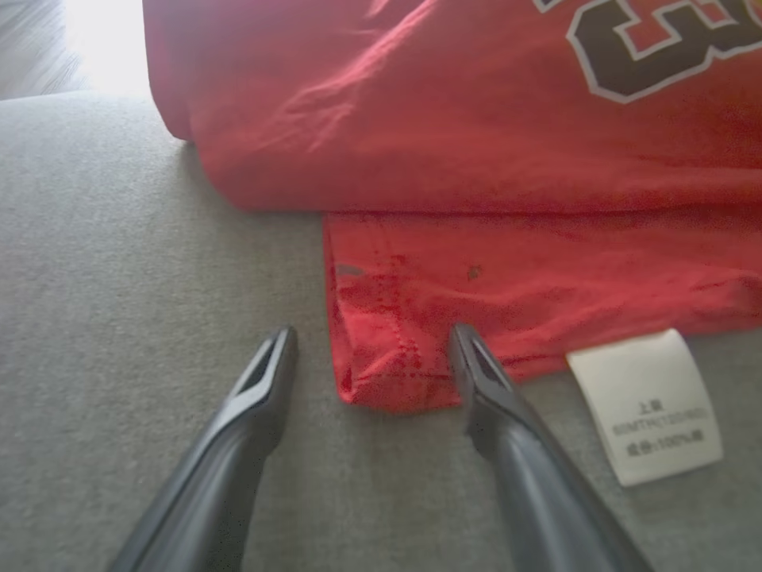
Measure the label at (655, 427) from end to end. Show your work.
True size ≈ 3.1 cm
Edges: (626, 340), (671, 475)
Apparent size = √((671 - 626)² + (475 - 340)²) = 142 px
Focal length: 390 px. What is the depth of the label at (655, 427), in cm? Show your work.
Depth = focal length · true size / apparent size = 390 · 3.1 / 142 = 8.5 cm
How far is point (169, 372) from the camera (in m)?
0.102
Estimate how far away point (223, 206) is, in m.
0.144
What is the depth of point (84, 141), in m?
0.179
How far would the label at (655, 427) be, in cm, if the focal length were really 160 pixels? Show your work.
Depth = focal length · true size / apparent size = 160 · 3.1 / 142 = 3.5 cm
